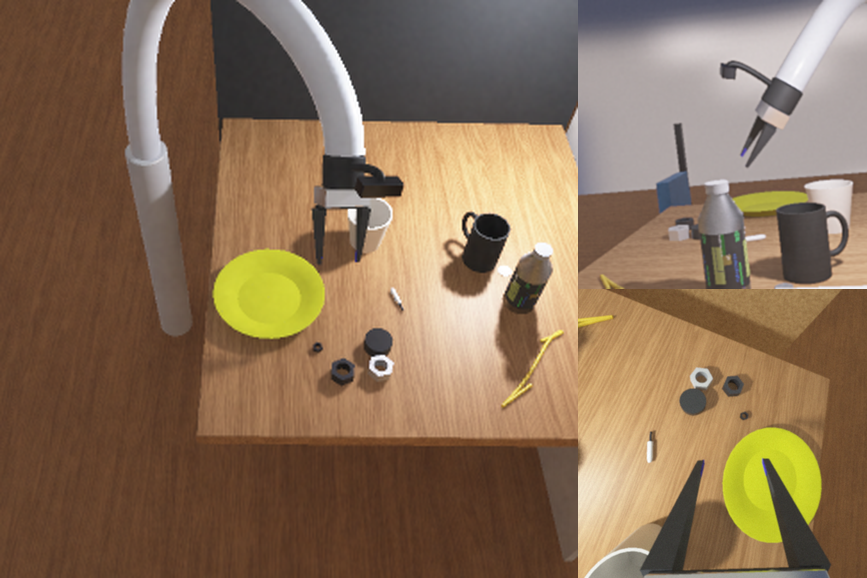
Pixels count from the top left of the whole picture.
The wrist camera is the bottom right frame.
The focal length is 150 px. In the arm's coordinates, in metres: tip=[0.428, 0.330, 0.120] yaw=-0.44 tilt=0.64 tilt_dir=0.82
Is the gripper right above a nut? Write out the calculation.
Nut: pixel (746, 414)
Where the gripper would land, going straight down: (718, 453)
Offset right in the picture ≈ 0.058 m
Offset up in the picture ≈ 0.078 m
Picture right, in the arm's axes = (cos(yaw), sin(yaw)) = (cos(-0.44), sin(-0.44)) = (0.905, -0.426)
Picture up, in the arm's axes = (-sin(yaw), cos(yaw)) = (0.426, 0.905)
Move = offset right * picture right + offset up * picture up = 0.058 * (0.905, -0.426) + 0.078 * (0.426, 0.905) = (0.086, 0.046) m
Goal = tip + move = (0.428, 0.330) + (0.086, 0.046) = (0.514, 0.376) m
Distance to move = sqrt(0.086^2 + 0.046^2) = 0.098 m
Lined up (within 0.02 m)? 0.098 >= 0.02, so no
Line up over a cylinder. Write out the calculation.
Cylinder: pixel (692, 401)
Where the gripper would land, going straight down: (718, 453)
Offset right in the picture ≈ -0.050 m
Offset up in the picture ≈ 0.097 m
Picture right, in the arm's axes = (cos(yaw), sin(yaw)) = (cos(-0.44), sin(-0.44)) = (0.905, -0.426)
Picture up, in the arm's axes = (-sin(yaw), cos(yaw)) = (0.426, 0.905)
Move = offset right * picture right + offset up * picture up = -0.050 * (0.905, -0.426) + 0.097 * (0.426, 0.905) = (-0.004, 0.109) m
Goal = tip + move = (0.428, 0.330) + (-0.004, 0.109) = (0.424, 0.439) m
Distance to move = sqrt((-0.004)^2 + 0.109^2) = 0.109 m
Lined up before the move (within 0.02 m)? 0.109 >= 0.02, so no
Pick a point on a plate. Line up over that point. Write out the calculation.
Plate: pixel (753, 484)
Where the gripper would land, going straight down: (718, 453)
Offset right in the picture ≈ 0.069 m
Offset up in the picture ≈ -0.062 m
Picture right, in the arm's axes = (cos(yaw), sin(yaw)) = (cos(-0.44), sin(-0.44)) = (0.905, -0.426)
Picture up, in the arm's axes = (-sin(yaw), cos(yaw)) = (0.426, 0.905)
Move = offset right * picture right + offset up * picture up = 0.069 * (0.905, -0.426) + (-0.062) * (0.426, 0.905) = (0.036, -0.086) m
Goal = tip + move = (0.428, 0.330) + (0.036, -0.086) = (0.464, 0.244) m
Distance to move = sqrt(0.036^2 + (-0.086)^2) = 0.093 m
Lined up before the move (within 0.02 m)? 0.093 >= 0.02, so no
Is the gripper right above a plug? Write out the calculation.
Plug: pixel (650, 448)
Where the gripper would land, going straight down: (718, 453)
Offset right in the picture ≈ -0.121 m
Offset up in the picture ≈ 0.013 m
Picture right, in the arm's axes = (cos(yaw), sin(yaw)) = (cos(-0.44), sin(-0.44)) = (0.905, -0.426)
Picture up, in the arm's axes = (-sin(yaw), cos(yaw)) = (0.426, 0.905)
Move = offset right * picture right + offset up * picture up = -0.121 * (0.905, -0.426) + 0.013 * (0.426, 0.905) = (-0.104, 0.063) m
Goal = tip + move = (0.428, 0.330) + (-0.104, 0.063) = (0.324, 0.393) m
Distance to move = sqrt((-0.104)^2 + 0.063^2) = 0.122 m
Lined up (within 0.02 m)? 0.122 >= 0.02, so no
